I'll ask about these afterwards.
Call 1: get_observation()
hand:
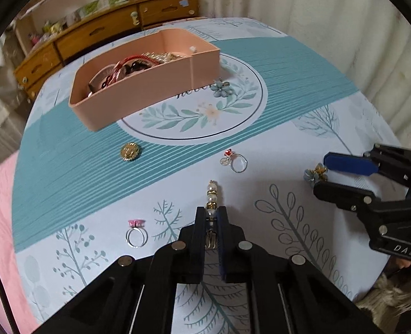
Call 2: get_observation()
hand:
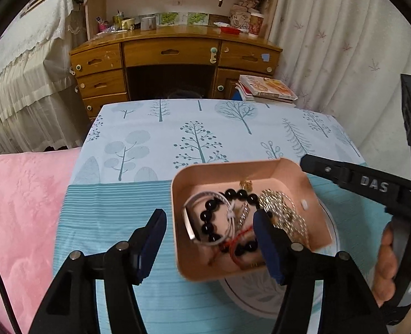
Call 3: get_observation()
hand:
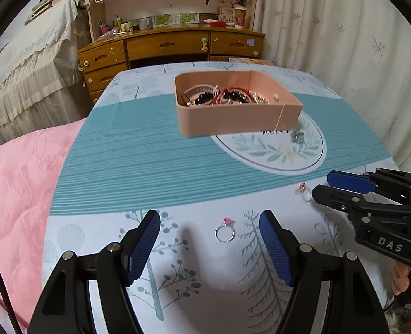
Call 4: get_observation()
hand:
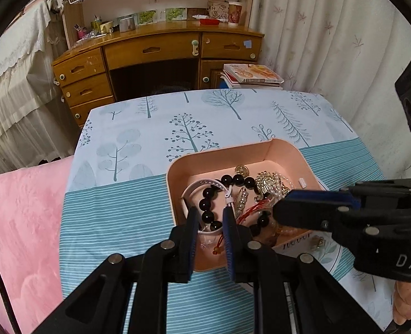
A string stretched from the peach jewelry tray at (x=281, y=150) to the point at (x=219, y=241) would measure 15.1 centimetres.
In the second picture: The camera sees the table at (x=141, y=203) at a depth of 21.1 centimetres.
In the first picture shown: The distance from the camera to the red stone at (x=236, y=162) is 14.9 centimetres.
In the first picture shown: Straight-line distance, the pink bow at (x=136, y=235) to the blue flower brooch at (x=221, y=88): 17.3 centimetres.
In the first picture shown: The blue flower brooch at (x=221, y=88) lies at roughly 18.2 centimetres from the camera.
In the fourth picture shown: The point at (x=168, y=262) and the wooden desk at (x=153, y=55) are 91.3 centimetres apart.
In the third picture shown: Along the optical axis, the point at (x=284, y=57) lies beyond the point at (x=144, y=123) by 51.6 centimetres.
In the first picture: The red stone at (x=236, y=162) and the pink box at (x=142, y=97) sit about 12.2 centimetres from each other.
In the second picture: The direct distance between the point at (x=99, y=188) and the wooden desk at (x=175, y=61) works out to 78.5 centimetres.
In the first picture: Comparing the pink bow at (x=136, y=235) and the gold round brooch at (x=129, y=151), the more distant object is the gold round brooch.
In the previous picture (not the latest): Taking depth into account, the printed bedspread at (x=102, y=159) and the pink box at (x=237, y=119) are 18.5 centimetres apart.
